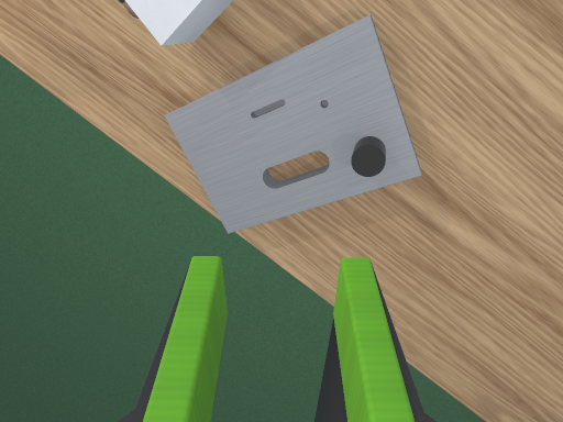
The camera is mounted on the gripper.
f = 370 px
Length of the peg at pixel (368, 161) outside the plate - 2.1 centimeters
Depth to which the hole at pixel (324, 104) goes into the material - 0.7 centimeters
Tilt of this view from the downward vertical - 30°
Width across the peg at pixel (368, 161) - 2.3 centimeters
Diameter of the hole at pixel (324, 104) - 0.6 centimeters
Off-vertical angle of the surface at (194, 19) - 0°
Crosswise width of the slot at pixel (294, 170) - 1.8 centimeters
